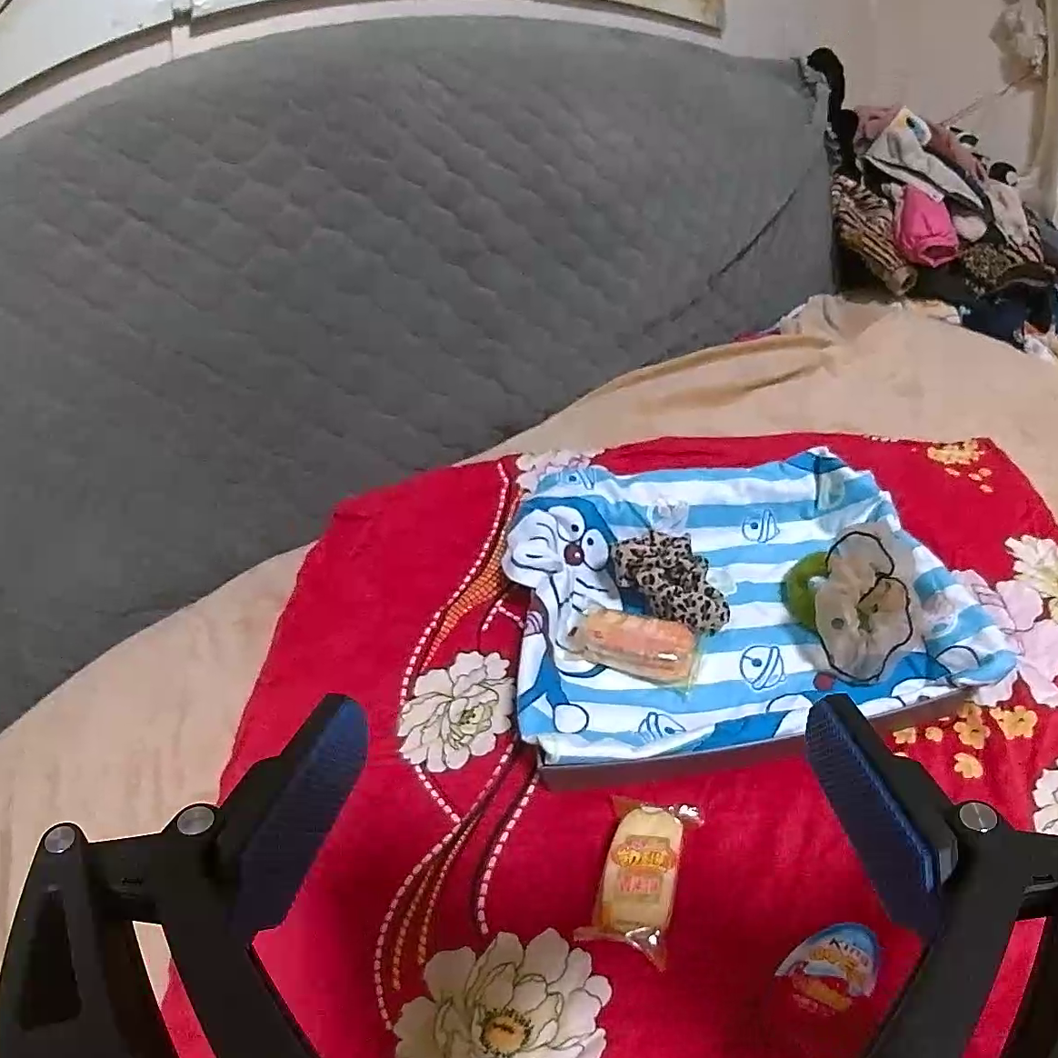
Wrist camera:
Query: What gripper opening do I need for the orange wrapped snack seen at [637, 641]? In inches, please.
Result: Maybe 1.7 in.
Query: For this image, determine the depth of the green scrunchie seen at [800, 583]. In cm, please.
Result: I'd say 42.1 cm.
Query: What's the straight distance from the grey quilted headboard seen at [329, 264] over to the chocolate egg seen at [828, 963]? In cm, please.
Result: I'd say 72.0 cm.
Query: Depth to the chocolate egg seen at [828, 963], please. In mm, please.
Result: Its depth is about 205 mm.
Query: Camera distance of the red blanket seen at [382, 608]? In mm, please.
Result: Approximately 450 mm.
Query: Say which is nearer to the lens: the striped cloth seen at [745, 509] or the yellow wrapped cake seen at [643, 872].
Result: I'd say the yellow wrapped cake.
